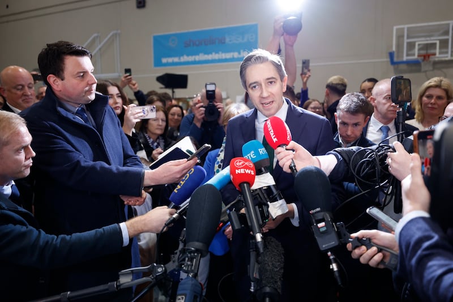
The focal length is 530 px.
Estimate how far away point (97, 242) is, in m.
1.332
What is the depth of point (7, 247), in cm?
125.8
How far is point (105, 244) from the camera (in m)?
1.334
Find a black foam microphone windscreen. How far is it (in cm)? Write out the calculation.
Pixel: (203, 217)
Edge pixels: (196, 250), (209, 184)
Span in pixels = √((209 − 196)² + (250 − 184)²) = 67 px
True span ≈ 14.2 cm
Distance = focal length × true span / span in pixels = 530 × 14.2 / 67 = 112.3 cm
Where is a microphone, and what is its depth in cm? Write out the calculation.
Pixel: (319, 210)
Edge pixels: (306, 167), (341, 286)
Span in pixels = √((341 − 306)² + (286 − 167)²) = 124 px
True span ≈ 26.6 cm
Distance = focal length × true span / span in pixels = 530 × 26.6 / 124 = 113.7 cm
